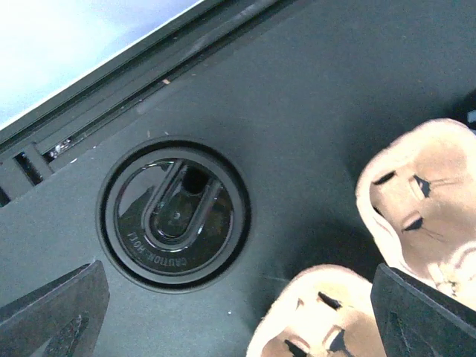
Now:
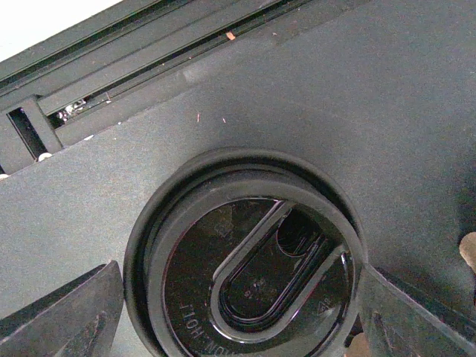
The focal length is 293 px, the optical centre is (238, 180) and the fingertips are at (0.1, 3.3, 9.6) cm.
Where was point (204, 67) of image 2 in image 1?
[150, 102]
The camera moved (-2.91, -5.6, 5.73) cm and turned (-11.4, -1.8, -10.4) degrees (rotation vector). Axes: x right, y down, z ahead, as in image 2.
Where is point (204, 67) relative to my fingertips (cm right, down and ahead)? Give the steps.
Match in image 1: (150, 102)
Lens distortion: small
With the camera's turn undone = (150, 102) rotated by (11.4, 1.8, 10.4) degrees = (175, 21)
Shift in y = 21 − 67 = -46 px
Pixels from centre = 21 − 180 = -159 px
Depth = (focal length × move down − pixels from centre × move ahead) ÷ shift = (293 × (-5.6) − (-159) × 5.73) ÷ (-46) = (-1640.8 − (-911.07)) ÷ (-46) = -729.73 ÷ (-46) = 15.9 cm
Right of the camera = (x − centre x) × depth ÷ focal length = (204 − 238) × 15.9 ÷ 293 = -1.8 cm
Down from the camera = (y − centre y) × depth ÷ focal length = (67 − 180) × 15.9 ÷ 293 = -6.1 cm
Offset = (right, down, depth) − fingertips = (-1.8, -6.1, 15.9) − (0.1, 3.3, 9.6) = (-1.9, -9.4, 6.3) cm
Is that point where the fingertips would close? no
